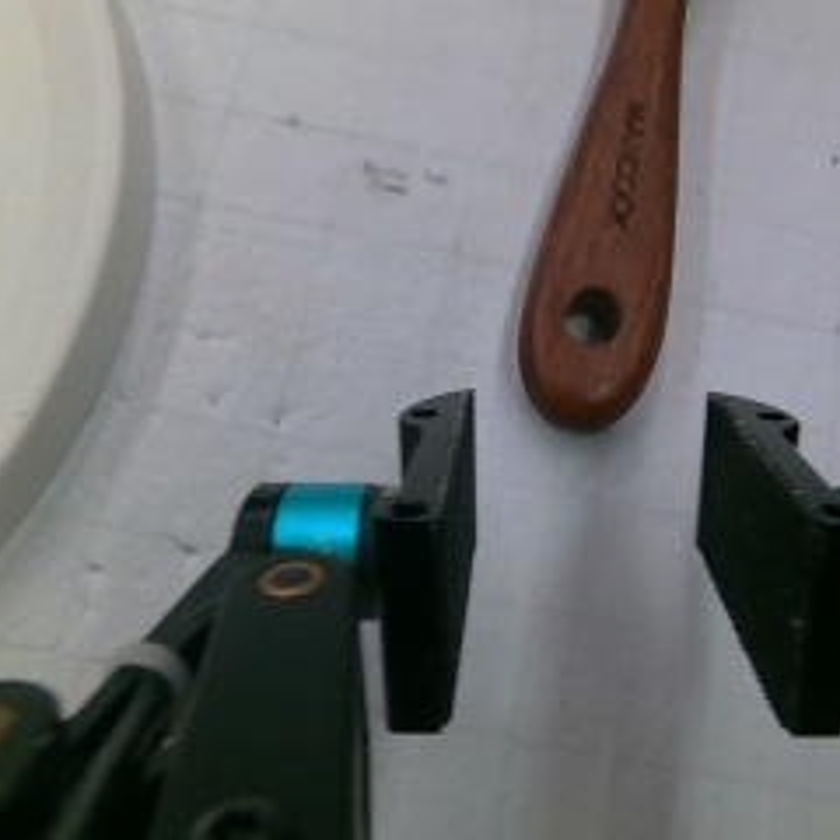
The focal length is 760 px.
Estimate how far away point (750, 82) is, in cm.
15.4
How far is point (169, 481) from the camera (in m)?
0.123
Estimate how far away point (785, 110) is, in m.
0.153
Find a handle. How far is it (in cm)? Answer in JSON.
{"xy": [603, 264], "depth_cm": 12.8}
